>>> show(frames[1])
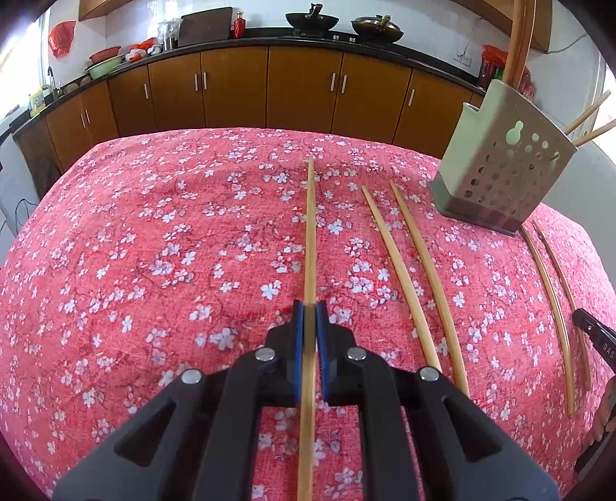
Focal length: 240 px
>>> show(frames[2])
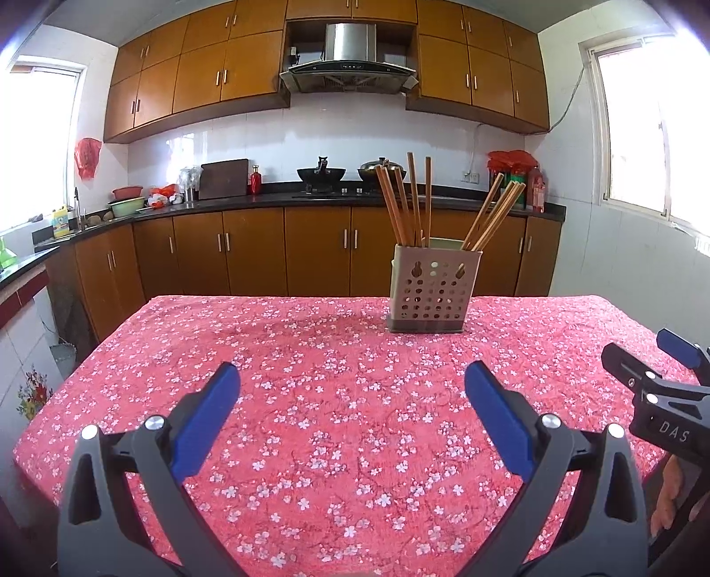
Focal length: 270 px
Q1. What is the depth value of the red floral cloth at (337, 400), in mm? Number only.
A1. 294

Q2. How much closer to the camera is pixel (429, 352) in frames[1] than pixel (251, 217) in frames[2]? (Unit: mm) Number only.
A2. 1356

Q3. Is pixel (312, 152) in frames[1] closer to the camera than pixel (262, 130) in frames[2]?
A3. Yes

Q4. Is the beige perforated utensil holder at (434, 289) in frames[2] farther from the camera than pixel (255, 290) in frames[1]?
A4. Yes

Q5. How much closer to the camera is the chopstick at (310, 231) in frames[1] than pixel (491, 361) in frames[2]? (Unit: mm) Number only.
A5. 190

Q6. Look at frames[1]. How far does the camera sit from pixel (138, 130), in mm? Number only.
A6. 1179

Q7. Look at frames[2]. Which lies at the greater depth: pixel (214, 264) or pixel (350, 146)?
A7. pixel (350, 146)

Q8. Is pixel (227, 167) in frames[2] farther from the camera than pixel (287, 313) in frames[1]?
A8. Yes

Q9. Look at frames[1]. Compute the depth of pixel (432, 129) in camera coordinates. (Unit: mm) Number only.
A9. 1157

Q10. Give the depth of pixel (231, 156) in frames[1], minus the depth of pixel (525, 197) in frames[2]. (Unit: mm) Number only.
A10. -1561

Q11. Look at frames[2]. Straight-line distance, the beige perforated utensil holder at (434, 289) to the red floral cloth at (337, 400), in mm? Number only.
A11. 222

